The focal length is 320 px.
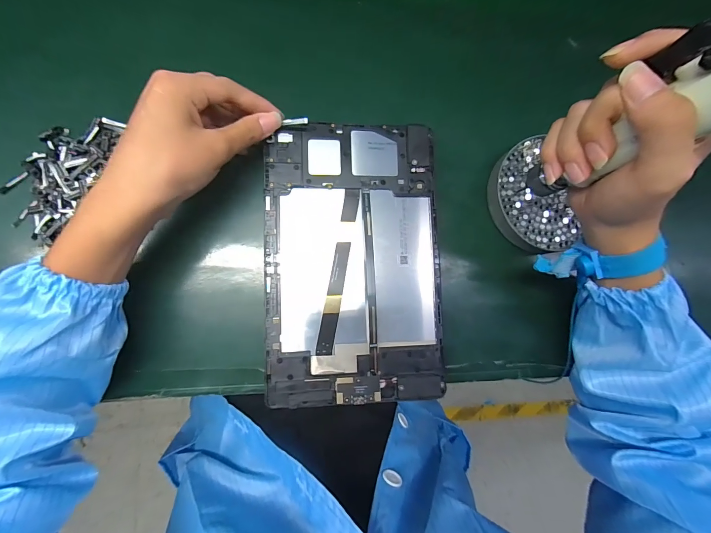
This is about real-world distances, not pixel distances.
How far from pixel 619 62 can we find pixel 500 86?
0.514ft

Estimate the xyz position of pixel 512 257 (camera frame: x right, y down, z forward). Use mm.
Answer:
(155, -9, 319)

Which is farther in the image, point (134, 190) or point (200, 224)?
point (200, 224)

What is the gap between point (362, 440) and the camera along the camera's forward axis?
0.413 meters

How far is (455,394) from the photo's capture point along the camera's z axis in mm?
1094

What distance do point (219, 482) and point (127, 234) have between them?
0.268 m

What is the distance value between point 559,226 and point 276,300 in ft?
0.919

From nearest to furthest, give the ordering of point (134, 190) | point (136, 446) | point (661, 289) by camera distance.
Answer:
point (134, 190), point (661, 289), point (136, 446)

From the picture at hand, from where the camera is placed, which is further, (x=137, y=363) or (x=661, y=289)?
(x=137, y=363)

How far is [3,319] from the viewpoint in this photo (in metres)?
0.185

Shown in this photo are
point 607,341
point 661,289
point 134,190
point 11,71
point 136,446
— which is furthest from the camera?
point 136,446

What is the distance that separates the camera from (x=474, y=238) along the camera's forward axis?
0.321 meters

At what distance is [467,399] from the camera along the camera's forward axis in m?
1.096

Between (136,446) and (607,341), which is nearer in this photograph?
(607,341)

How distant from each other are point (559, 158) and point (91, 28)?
42.0 centimetres

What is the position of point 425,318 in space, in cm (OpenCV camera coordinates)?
(6.1, 4.5, 28.2)

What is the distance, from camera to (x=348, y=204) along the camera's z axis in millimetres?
282

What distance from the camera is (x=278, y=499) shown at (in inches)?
12.03

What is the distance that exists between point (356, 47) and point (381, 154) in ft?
0.438

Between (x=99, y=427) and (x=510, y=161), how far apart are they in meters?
1.213

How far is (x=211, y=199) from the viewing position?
299 mm

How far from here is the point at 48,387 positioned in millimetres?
217

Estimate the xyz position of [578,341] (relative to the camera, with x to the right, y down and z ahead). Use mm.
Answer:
(200, 67, 289)
